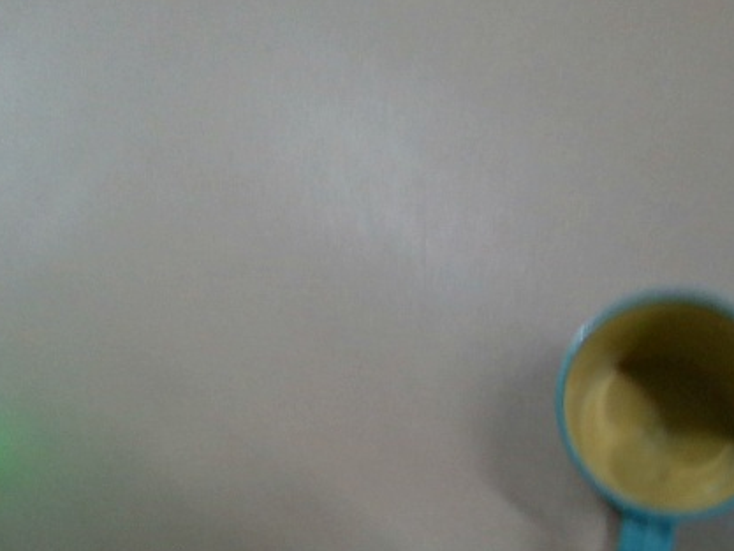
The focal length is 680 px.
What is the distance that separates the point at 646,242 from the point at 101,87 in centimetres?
39.6

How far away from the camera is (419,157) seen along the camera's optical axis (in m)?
0.41

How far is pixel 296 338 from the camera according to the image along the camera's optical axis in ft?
1.30

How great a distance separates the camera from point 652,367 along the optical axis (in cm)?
31.8

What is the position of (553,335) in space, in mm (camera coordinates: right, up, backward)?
(97, -31, -347)

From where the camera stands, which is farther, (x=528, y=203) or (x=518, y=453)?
(x=528, y=203)

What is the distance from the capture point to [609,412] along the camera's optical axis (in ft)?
1.04

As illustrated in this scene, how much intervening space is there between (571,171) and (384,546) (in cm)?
22.5

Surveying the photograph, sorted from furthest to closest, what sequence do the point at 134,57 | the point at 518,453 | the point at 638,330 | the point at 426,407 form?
the point at 134,57 → the point at 426,407 → the point at 518,453 → the point at 638,330

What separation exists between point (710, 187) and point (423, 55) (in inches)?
7.54

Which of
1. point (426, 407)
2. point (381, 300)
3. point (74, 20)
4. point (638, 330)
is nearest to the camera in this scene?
point (638, 330)

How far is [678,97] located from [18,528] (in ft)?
1.51

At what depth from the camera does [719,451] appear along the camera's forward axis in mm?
295

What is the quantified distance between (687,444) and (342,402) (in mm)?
179

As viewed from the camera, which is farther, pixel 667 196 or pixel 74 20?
pixel 74 20

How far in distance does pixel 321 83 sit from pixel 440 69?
0.08 m

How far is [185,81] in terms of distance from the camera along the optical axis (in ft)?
1.63

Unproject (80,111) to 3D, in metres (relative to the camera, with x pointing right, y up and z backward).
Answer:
(-0.204, 0.116, -0.522)

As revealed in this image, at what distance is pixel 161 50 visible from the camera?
515 millimetres

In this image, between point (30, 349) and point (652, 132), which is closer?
point (652, 132)

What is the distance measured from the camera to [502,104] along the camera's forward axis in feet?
1.33

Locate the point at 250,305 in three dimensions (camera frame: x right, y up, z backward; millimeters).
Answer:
(-68, -19, -416)

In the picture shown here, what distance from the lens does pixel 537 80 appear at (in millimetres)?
402
